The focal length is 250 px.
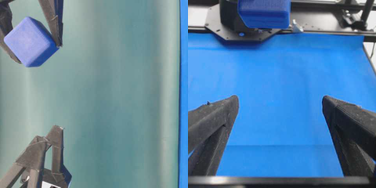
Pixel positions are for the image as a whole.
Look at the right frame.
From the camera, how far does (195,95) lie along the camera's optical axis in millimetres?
498

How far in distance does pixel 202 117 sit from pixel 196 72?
1.490 ft

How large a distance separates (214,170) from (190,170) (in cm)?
1.2

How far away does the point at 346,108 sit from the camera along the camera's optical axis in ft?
0.429

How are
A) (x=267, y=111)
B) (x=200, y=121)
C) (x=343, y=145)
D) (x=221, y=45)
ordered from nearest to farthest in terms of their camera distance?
(x=200, y=121) → (x=343, y=145) → (x=267, y=111) → (x=221, y=45)

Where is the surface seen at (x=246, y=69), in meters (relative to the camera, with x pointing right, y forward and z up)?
(-0.079, 0.560, 0.055)

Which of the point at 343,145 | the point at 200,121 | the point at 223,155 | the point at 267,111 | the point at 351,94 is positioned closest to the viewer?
the point at 200,121

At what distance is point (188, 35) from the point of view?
618 millimetres

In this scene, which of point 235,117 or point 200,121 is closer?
point 200,121

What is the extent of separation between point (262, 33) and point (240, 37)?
0.056 metres

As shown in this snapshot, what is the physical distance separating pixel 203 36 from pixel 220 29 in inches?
1.96

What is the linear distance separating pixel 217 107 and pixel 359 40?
59.1cm

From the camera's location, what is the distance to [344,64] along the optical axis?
60.5 centimetres

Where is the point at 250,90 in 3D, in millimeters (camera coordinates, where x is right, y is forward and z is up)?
(-67, 521, 8)

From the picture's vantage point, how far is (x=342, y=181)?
0.259ft

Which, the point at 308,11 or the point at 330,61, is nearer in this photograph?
the point at 330,61

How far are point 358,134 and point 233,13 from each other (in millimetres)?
538

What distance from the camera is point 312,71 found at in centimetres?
57.7

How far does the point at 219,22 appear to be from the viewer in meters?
0.629

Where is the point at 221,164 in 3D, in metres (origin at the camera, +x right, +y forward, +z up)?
(-0.100, 0.410, -0.115)

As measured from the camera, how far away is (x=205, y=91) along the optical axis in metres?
0.506

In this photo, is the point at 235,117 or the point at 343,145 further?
the point at 235,117

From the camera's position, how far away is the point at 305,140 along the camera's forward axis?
1.494ft
